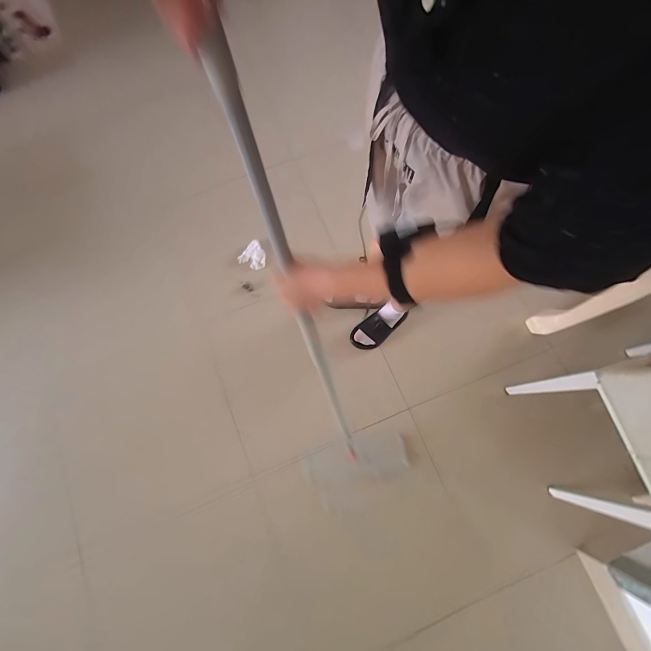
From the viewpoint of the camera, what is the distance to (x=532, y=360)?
3.775ft

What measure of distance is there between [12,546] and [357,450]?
128.9 cm

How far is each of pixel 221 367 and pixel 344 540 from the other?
712mm

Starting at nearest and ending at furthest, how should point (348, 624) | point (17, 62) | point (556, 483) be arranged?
point (348, 624)
point (556, 483)
point (17, 62)

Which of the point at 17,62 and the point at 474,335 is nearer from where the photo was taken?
the point at 474,335

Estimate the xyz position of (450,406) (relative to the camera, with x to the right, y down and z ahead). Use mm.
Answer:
(454, 296, 1147)

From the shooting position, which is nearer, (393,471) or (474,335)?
(393,471)

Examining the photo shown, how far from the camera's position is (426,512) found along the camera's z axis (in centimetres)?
104.9

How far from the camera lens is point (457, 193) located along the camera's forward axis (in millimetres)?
430

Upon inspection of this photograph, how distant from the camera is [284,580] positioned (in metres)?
0.958

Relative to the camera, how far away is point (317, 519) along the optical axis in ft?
3.300

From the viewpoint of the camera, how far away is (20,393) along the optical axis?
1403mm

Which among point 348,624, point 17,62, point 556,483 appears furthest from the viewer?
point 17,62

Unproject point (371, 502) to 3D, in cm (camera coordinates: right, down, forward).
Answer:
(15.3, 58.1, 103.6)

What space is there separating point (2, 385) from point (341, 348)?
1485mm

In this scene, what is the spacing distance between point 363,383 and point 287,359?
304 mm

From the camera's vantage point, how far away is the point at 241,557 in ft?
3.231

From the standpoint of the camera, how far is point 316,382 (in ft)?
3.908

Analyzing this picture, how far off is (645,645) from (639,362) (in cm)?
75.7

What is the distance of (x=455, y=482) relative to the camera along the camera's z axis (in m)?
1.076

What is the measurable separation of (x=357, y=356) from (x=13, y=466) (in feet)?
4.769

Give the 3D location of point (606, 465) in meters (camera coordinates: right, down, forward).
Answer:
(0.882, 0.440, 0.990)
